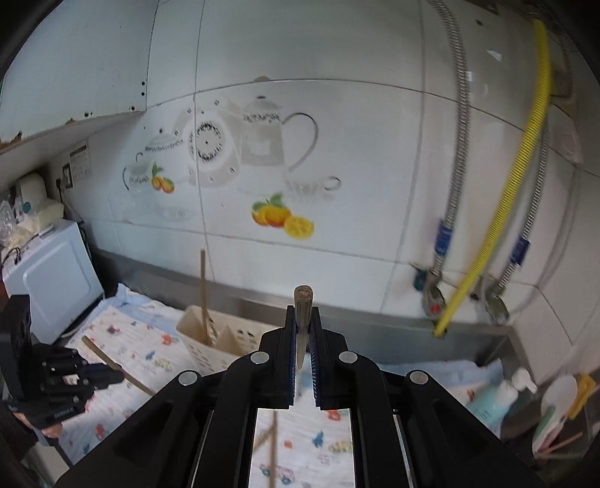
<question>How far apart are the surface at (182, 226) and the surface at (382, 286) in real space, point to point, in centimetres? Roughly is fine. Say it as you would aloud.</question>
<answer>Thirty-eight centimetres.</answer>
<question>Find the distance between the surface at (426, 101) and the surface at (300, 168). (Unit: centimetres) Roughly is fine. Say it as you would aloud.</question>
<answer>Twenty centimetres.</answer>
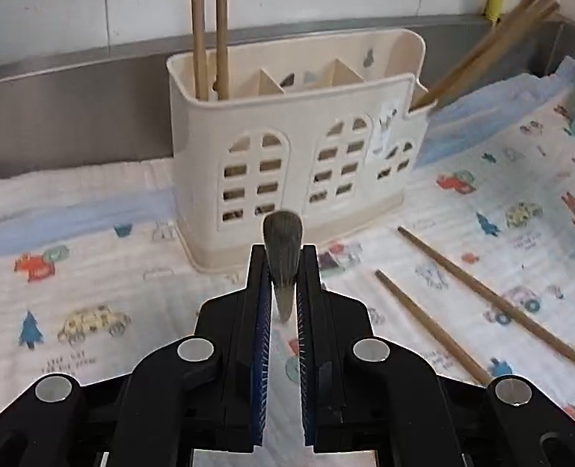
<question>How far apart are the surface at (128, 421) and the surface at (89, 328) in real space, point to point, in centimetres? Roughly is fine. Say it as you would aloud.</question>
<answer>Twenty-four centimetres.</answer>
<question>Find the distance between the surface at (536, 201) and the surface at (36, 397). (Unit: centimetres) Roughly is fine. Say it as you would aloud.</question>
<answer>Forty-six centimetres.</answer>
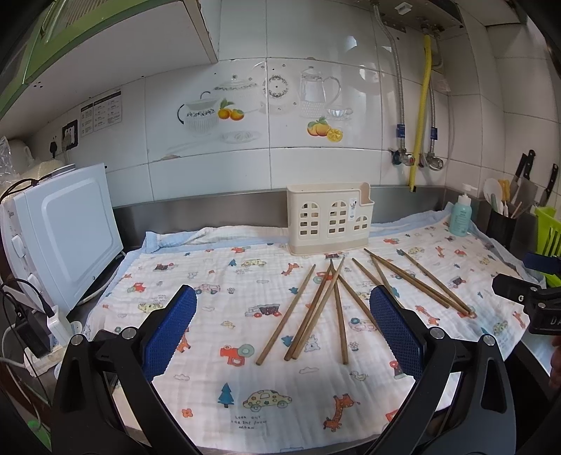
<question>How far apart are the surface at (264, 75) and the surface at (430, 276) in real space, point to point, in centimetres? Roughly is fine. Say it as you would aloud.</question>
<answer>Fifty-nine centimetres.</answer>
<question>Find the distance between the surface at (430, 270) and the surface at (245, 279). (Unit: centimetres) Roughly is fine. Say it as you would aloud.</question>
<answer>Thirty-eight centimetres.</answer>
